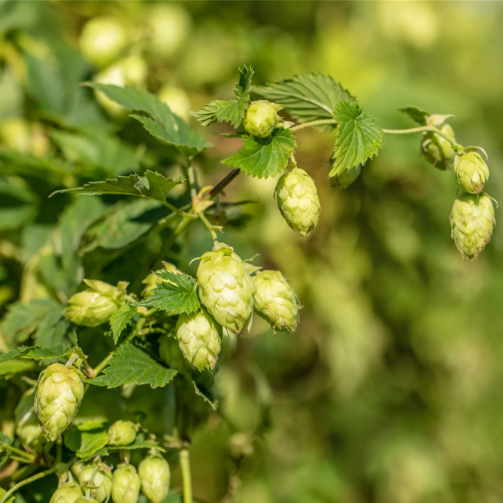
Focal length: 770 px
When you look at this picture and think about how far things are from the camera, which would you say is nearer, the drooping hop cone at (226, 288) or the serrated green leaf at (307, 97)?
the drooping hop cone
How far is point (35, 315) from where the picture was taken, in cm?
Point (35, 315) sits about 37.9 centimetres away.
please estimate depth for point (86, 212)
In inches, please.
16.3 inches or so.
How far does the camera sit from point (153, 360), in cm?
Depth: 33.2 centimetres.
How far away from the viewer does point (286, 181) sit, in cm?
30.6 centimetres, roughly.
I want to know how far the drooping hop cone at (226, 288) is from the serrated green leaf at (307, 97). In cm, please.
The distance is about 11.5 centimetres.
